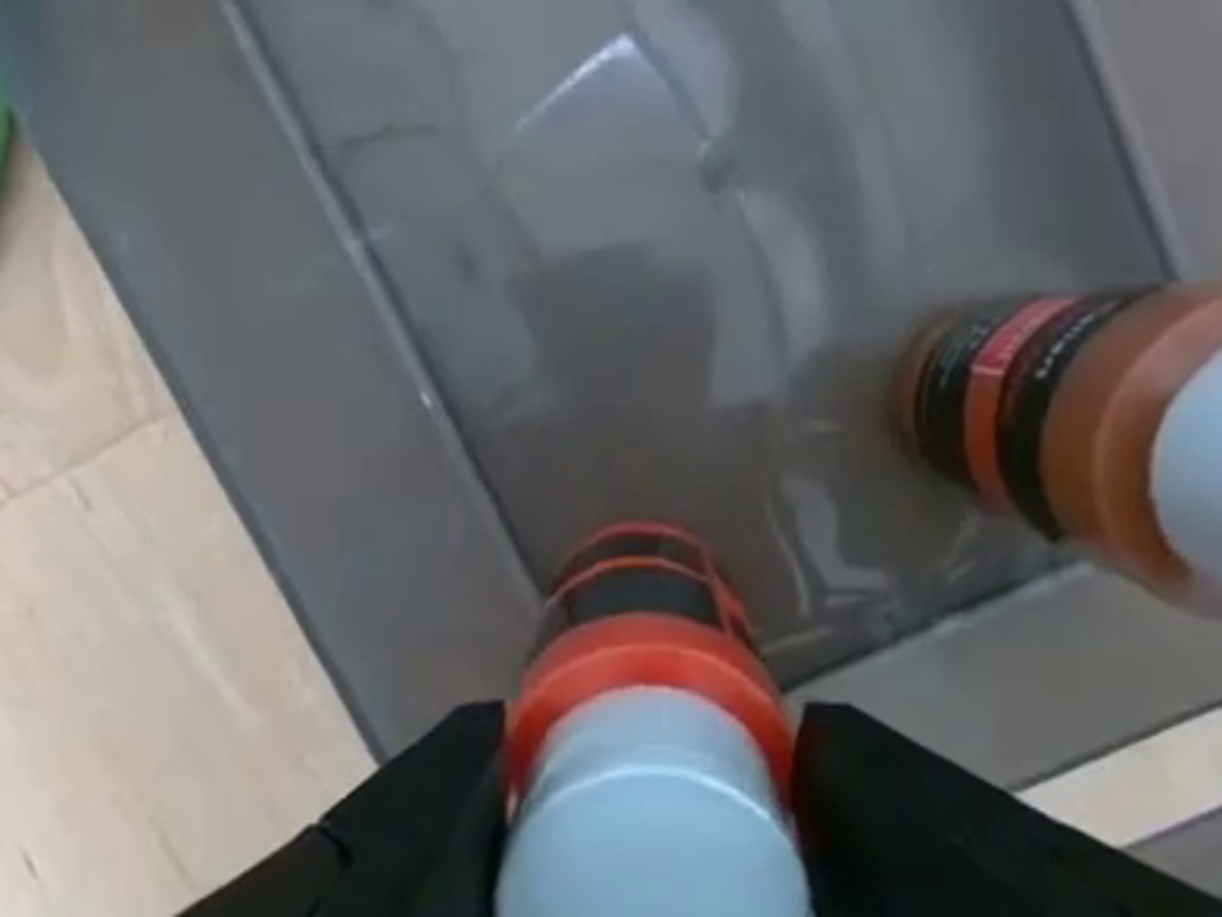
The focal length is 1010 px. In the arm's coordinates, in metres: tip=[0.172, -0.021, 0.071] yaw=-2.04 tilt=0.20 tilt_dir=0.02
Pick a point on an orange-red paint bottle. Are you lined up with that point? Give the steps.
Orange-red paint bottle: pixel (640, 890)
Going straight down, the gripper lands at: (649, 734)
Error right in the picture ≈ 0.000 m
Error up in the picture ≈ -0.002 m
Picture right, in the arm's axes = (cos(yaw), sin(yaw)) = (cos(-2.04), sin(-2.04)) = (-0.452, -0.892)
Picture up, in the arm's axes = (-sin(yaw), cos(yaw)) = (0.892, -0.452)
Move = error right × picture right + error up × picture up = 0.000 × (-0.452, -0.892) + (-0.002) × (0.892, -0.452) = (-0.002, 0.001) m
Target = tip + move = (0.172, -0.021) + (-0.002, 0.001) = (0.170, -0.020) m
Distance to move = √((-0.002)² + 0.001²) = 0.002 m
Lined up (within 0.02 m)? 0.002 < 0.02, so yes
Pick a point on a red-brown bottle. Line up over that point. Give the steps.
Red-brown bottle: pixel (1201, 441)
Going straight down, the gripper lands at: (649, 734)
Error right in the picture ≈ 0.046 m
Error up in the picture ≈ 0.033 m
Picture right, in the arm's axes = (cos(yaw), sin(yaw)) = (cos(-2.04), sin(-2.04)) = (-0.452, -0.892)
Picture up, in the arm's axes = (-sin(yaw), cos(yaw)) = (0.892, -0.452)
Move = error right × picture right + error up × picture up = 0.046 × (-0.452, -0.892) + 0.033 × (0.892, -0.452) = (0.009, -0.056) m
Target = tip + move = (0.172, -0.021) + (0.009, -0.056) = (0.181, -0.077) m
Distance to move = √(0.009² + (-0.056)²) = 0.057 m
Lined up before moving (within 0.02 m)? 0.057 ≥ 0.02, so no
